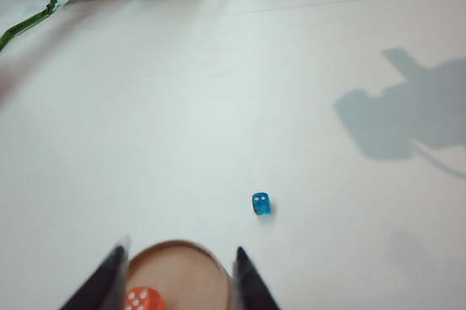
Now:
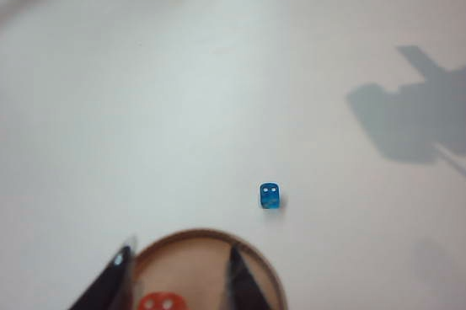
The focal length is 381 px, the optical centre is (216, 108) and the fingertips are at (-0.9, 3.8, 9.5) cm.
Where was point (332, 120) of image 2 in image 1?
[320, 128]
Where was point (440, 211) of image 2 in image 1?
[416, 203]
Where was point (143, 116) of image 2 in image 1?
[154, 140]
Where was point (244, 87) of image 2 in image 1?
[241, 104]
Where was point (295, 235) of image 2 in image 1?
[283, 236]
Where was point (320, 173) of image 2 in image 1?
[307, 178]
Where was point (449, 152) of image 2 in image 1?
[426, 147]
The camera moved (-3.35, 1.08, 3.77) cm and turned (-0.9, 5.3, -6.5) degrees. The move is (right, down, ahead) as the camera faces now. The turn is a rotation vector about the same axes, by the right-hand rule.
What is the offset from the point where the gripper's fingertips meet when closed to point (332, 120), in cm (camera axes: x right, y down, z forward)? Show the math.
Match in image 1: (320, 128)
Lens distortion: small
Without the rotation = (320, 128) rotated by (0.9, -5.3, 6.5) degrees = (280, 131)
Parallax in x = 280 - 332 = -52 px
Pixels from centre = 280 - 216 = 64 px
Depth = (focal length * move right - pixels from centre * move ahead) / parallax = (381 * (-3.35) - 64 * 3.77) / (-52) = (-1276.35 - 241.28) / (-52) = -1517.63 / (-52) = 29.2 cm
Right of the camera = (x - centre x) * depth / focal length = (332 - 216) * 29.2 / 381 = 8.9 cm
Down from the camera = (y - centre y) * depth / focal length = (120 - 108) * 29.2 / 381 = 0.9 cm
Offset = (right, down, depth) - fingertips = (8.9, 0.9, 29.2) - (-0.9, 3.8, 9.5) = (9.8, -2.9, 19.7) cm
Would the fingertips close on that exact spot? no
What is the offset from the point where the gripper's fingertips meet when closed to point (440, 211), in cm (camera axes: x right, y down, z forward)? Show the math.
Match in image 1: (416, 203)
Lens distortion: small
Without the rotation = (416, 203) rotated by (0.9, -5.3, 6.5) degrees = (361, 212)
Parallax in x = 361 - 440 = -79 px
Pixels from centre = 361 - 216 = 145 px
Depth = (focal length * move right - pixels from centre * move ahead) / parallax = (381 * (-3.35) - 145 * 3.77) / (-79) = (-1276.35 - 546.65) / (-79) = -1823 / (-79) = 23.1 cm
Right of the camera: about 13.4 cm
Down from the camera: about 6.2 cm
Offset = (right, down, depth) - fingertips = (13.4, 6.2, 23.1) - (-0.9, 3.8, 9.5) = (14.3, 2.4, 13.6) cm
Would the fingertips close on that exact spot? no
